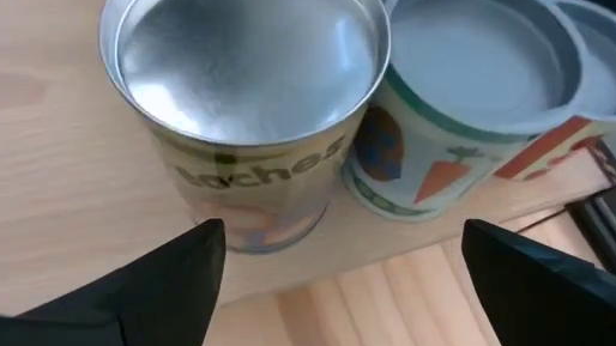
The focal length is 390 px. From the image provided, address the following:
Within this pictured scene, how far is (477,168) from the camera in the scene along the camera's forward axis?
0.12m

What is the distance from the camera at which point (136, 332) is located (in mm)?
64

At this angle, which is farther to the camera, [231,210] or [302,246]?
[302,246]

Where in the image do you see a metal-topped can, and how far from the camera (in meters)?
(245, 70), 0.092 meters

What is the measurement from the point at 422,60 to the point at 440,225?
91mm

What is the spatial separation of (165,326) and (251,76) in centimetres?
5.6

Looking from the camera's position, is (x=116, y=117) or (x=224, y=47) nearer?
(x=224, y=47)

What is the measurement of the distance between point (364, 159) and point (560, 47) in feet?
0.24

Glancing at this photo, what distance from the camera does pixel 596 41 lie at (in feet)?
0.56

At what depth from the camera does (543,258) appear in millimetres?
78

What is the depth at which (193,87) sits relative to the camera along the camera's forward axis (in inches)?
3.49

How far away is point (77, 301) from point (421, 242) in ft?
0.49

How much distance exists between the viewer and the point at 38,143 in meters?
0.18

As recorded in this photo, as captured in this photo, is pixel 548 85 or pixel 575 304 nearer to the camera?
pixel 575 304

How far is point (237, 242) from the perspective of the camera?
155mm

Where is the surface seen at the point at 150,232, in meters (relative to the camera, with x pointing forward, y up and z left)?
(0.172, -0.026, 0.069)

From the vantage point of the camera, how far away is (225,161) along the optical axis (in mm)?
90

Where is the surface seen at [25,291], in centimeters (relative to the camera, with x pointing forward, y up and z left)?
(15.7, -4.8, 11.3)
